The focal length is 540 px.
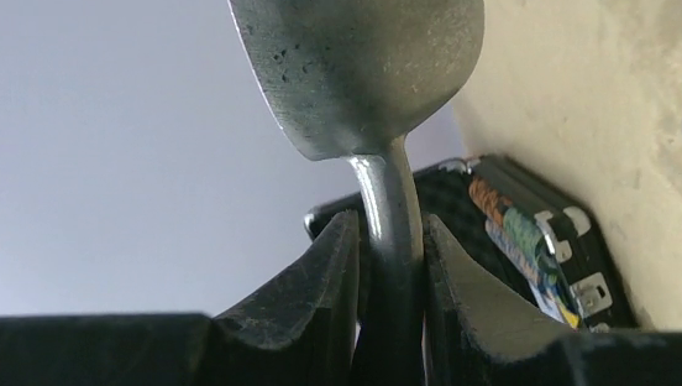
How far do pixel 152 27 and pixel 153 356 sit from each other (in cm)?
61.6

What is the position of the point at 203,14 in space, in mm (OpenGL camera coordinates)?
(-149, 196, -592)

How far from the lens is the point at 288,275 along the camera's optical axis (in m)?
0.10

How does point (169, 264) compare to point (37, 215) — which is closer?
point (37, 215)

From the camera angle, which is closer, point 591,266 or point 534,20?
point 534,20

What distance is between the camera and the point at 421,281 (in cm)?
11.0

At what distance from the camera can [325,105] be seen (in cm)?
9.4

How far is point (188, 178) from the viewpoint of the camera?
72.3 cm

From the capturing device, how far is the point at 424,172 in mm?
591

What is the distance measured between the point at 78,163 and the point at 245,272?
293 mm

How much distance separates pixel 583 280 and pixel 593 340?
0.36m

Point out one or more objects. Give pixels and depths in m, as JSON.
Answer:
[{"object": "metal scoop", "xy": [356, 6], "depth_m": 0.085}]

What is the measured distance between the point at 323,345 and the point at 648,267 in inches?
11.63

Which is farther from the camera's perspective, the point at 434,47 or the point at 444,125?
the point at 444,125

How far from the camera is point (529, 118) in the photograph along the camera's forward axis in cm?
39.2

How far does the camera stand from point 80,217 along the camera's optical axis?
2.370 ft

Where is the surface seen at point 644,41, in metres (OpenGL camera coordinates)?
(0.122, 0.061, -0.201)

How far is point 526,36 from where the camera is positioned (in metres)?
0.32
